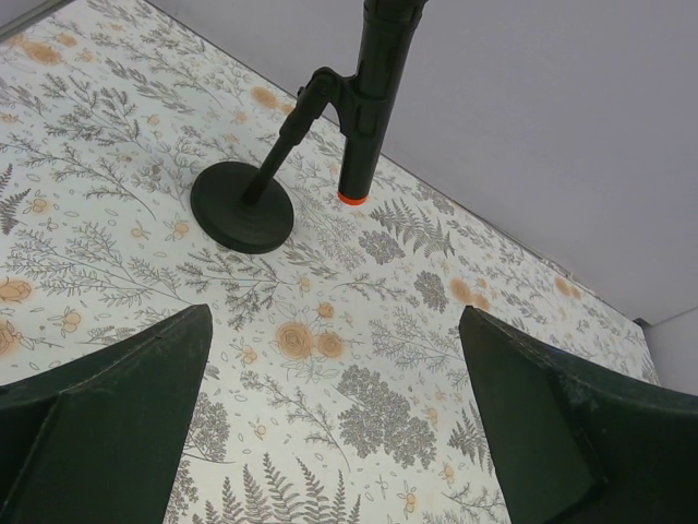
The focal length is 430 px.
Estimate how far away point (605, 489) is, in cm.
7.0
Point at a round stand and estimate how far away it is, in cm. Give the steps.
Location: (245, 228)
Edges: (196, 179), (287, 237)
Size in pixels = √((287 − 196)² + (237 − 179)²) = 108 px
Physical size ≈ 11.2 cm
Depth = focal length × physical size / size in pixels = 430 × 11.2 / 108 = 44.6 cm
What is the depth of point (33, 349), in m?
0.30
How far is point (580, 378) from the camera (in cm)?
8.4
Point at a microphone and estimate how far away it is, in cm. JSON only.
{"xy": [241, 206], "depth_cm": 45.1}
